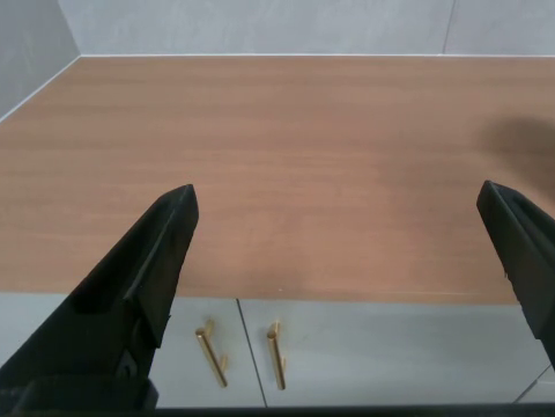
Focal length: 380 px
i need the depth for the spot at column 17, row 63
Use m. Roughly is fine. Roughly 0.70 metres
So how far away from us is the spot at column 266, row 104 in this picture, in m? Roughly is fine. Roughly 0.66 metres
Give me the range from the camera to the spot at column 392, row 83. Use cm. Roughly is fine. Roughly 70 centimetres
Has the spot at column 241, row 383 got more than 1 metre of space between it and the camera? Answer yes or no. No
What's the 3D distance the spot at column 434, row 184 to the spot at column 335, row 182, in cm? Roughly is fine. Roughly 13 centimetres
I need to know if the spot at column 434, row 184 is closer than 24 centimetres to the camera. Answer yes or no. No
